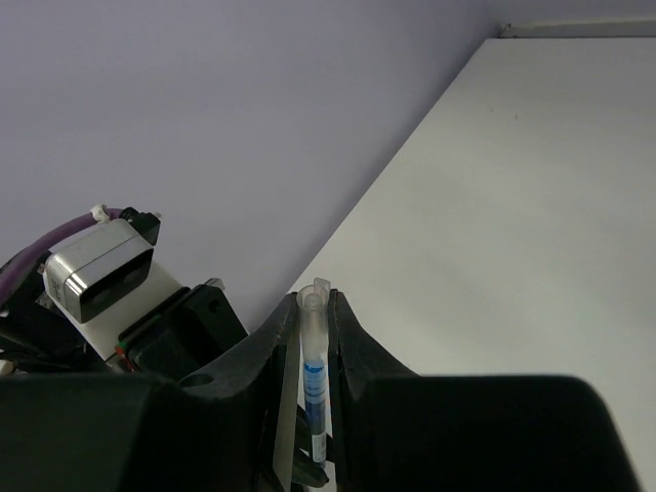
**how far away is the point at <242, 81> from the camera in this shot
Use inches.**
It's 22.9in away.

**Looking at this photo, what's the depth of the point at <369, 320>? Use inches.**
22.7in, roughly.

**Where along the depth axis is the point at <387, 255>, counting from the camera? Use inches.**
Its depth is about 24.1in.

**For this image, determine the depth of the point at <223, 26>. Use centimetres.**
That's 54.3cm.

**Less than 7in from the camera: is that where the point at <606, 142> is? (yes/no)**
No

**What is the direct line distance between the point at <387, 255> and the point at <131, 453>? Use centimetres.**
About 59.1cm, straight-line.

